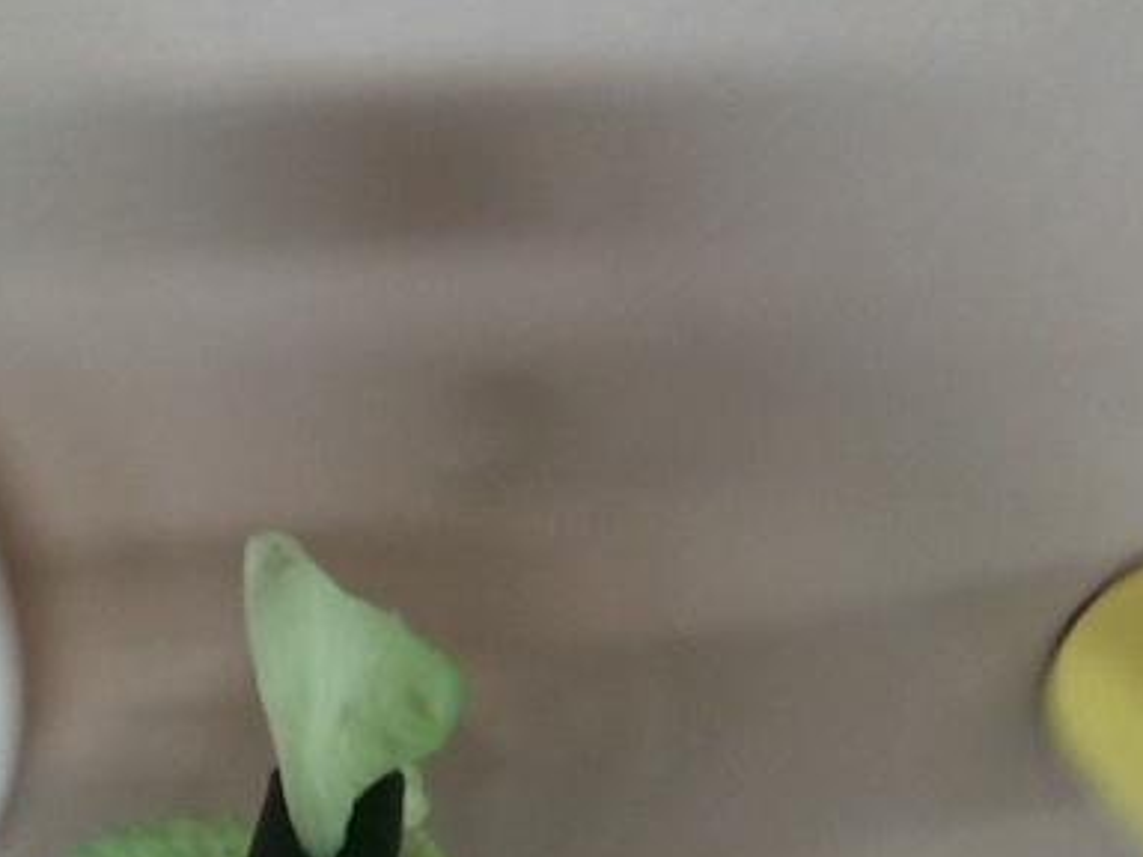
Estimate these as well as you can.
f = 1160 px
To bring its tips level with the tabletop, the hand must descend 9.3 cm.
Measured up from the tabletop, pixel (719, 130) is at 0.0 cm.
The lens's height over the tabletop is 22.8 cm.
